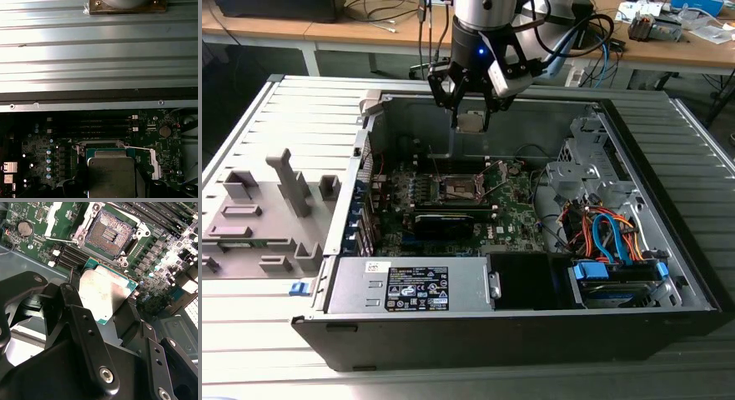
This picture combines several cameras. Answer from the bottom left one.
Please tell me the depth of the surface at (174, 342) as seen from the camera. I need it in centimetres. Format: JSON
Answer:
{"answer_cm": 11.8}
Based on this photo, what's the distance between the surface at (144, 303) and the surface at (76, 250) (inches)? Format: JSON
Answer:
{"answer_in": 6.3}
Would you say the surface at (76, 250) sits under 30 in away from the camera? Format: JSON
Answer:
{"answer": true}
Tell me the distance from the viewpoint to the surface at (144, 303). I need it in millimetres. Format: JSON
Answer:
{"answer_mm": 332}
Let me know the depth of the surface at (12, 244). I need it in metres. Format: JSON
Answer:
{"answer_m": 0.256}
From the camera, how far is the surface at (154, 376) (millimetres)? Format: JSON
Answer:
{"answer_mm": 77}
